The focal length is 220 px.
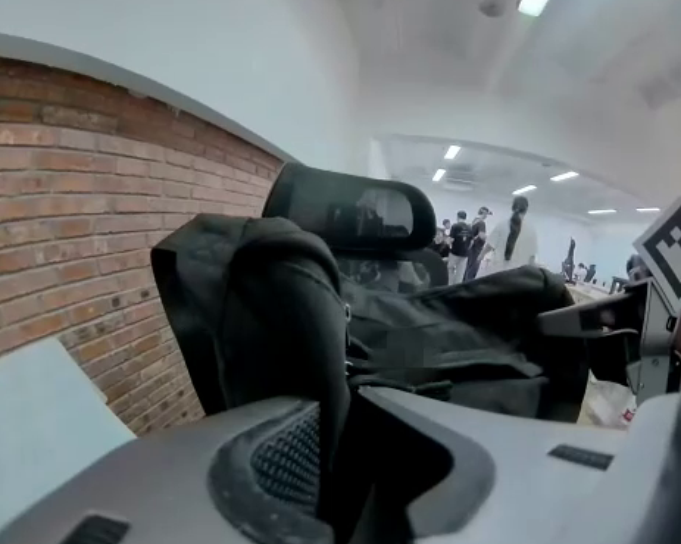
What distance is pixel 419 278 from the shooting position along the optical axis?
1.598ft

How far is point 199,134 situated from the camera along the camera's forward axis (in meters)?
0.690

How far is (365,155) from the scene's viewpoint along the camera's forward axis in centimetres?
218.8

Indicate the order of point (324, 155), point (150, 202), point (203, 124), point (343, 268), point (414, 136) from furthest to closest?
1. point (414, 136)
2. point (324, 155)
3. point (203, 124)
4. point (150, 202)
5. point (343, 268)

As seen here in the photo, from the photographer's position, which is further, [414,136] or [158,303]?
[414,136]

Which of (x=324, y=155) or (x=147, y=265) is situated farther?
(x=324, y=155)

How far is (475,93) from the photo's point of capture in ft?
5.768

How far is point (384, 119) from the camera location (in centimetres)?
207.6

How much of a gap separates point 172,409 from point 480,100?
336.0cm

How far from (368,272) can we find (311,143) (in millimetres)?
1228

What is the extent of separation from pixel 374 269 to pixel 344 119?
1968 mm

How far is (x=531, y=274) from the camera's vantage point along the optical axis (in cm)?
22.0

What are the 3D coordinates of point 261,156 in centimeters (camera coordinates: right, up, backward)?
(-42.5, 62.7, -108.9)

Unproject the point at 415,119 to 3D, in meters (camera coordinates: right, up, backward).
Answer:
(0.775, 1.582, -1.997)

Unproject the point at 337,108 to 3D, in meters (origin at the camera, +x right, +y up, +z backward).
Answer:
(-0.021, 1.367, -1.618)

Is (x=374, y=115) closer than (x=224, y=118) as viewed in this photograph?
No

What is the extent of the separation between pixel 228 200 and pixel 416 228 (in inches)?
33.64

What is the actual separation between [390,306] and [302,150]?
1295 mm

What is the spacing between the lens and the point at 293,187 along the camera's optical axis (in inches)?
14.03

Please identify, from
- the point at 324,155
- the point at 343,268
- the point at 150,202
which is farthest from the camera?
the point at 324,155

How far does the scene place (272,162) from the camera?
1.201 metres

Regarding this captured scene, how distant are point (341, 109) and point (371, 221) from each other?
1865 millimetres

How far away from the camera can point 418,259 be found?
492 millimetres
